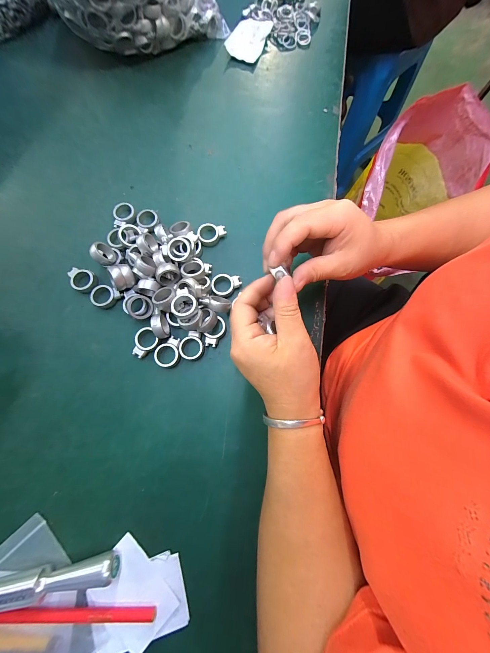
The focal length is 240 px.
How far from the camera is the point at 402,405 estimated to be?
167 mm

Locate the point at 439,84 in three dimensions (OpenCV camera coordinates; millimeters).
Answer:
(1094, -1362, 1355)

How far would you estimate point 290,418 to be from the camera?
184 millimetres

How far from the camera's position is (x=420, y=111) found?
494mm

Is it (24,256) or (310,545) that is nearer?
(310,545)

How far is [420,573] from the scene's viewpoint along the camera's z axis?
11.4cm

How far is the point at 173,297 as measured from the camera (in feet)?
0.809

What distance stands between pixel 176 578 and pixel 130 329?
23.9cm

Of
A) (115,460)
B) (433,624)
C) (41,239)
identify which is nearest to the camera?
(433,624)

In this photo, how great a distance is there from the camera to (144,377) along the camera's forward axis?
25.9cm

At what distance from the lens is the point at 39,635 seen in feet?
0.661

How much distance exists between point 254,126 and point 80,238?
11.01 inches

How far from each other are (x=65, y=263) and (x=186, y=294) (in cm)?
16.3

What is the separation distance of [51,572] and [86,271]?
28.5 centimetres

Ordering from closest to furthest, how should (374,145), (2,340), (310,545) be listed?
(310,545)
(2,340)
(374,145)

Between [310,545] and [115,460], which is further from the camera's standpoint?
[115,460]

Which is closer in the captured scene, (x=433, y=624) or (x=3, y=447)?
(x=433, y=624)

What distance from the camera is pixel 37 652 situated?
0.194m

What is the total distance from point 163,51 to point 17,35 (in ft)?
0.733

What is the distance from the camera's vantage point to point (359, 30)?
60.6 cm

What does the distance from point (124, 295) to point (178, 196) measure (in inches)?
5.78

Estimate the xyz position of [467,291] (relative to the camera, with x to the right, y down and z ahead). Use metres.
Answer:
(0.169, -0.026, 0.183)

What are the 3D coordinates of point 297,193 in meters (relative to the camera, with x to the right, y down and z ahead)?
(0.068, -0.173, 0.312)
